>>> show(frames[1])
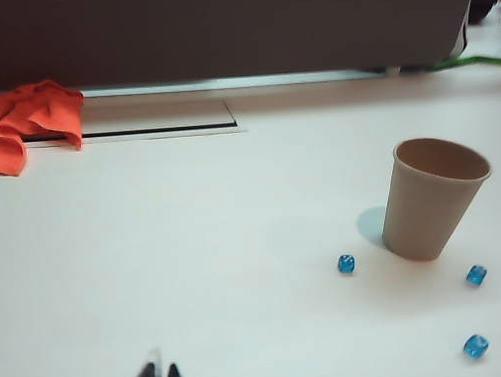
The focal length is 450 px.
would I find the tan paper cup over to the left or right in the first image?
right
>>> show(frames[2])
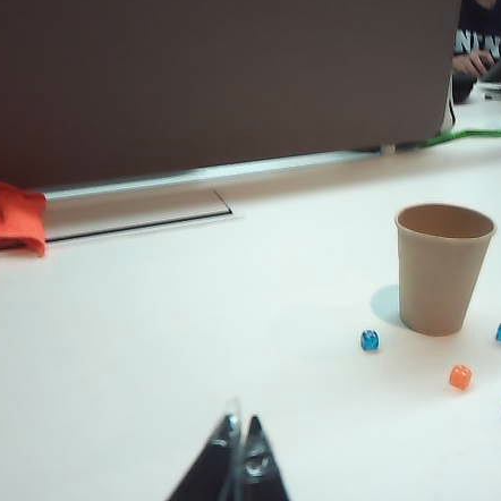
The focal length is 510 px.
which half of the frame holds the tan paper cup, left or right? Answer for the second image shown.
right
